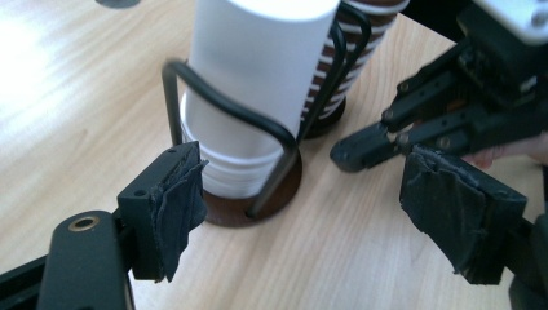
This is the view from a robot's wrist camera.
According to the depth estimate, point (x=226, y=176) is eighteen centimetres from the camera.
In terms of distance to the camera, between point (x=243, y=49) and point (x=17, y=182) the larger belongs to point (x=17, y=182).
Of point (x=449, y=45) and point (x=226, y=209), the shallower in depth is point (x=226, y=209).
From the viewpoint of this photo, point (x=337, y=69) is sixteen centimetres away.
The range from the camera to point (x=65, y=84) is twenty-four centimetres.
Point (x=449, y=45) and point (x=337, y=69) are thirty-five centimetres apart.
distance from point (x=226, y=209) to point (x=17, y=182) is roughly fifteen centimetres
